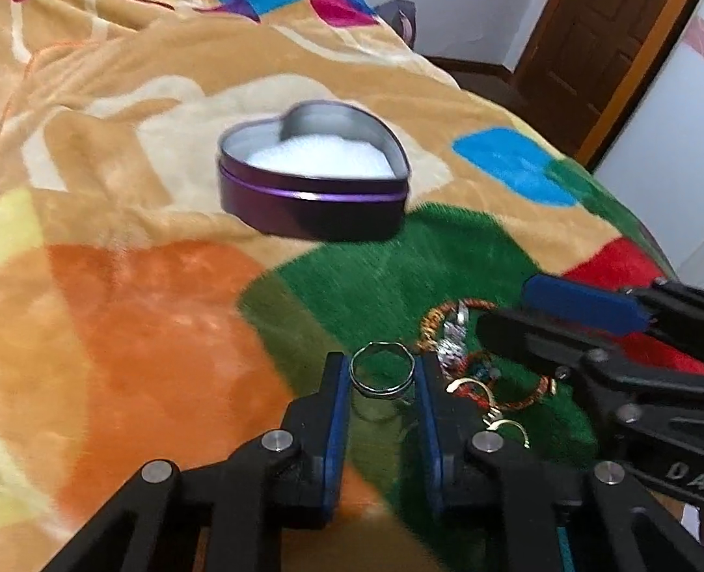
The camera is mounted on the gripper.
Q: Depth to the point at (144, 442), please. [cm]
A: 9.6 cm.
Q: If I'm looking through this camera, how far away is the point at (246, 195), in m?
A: 0.184 m.
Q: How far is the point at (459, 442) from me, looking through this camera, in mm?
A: 80 mm.
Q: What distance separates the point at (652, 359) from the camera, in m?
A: 0.179 m.
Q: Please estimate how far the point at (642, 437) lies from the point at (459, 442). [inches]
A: 1.8 in.
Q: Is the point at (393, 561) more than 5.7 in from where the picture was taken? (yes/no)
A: No.
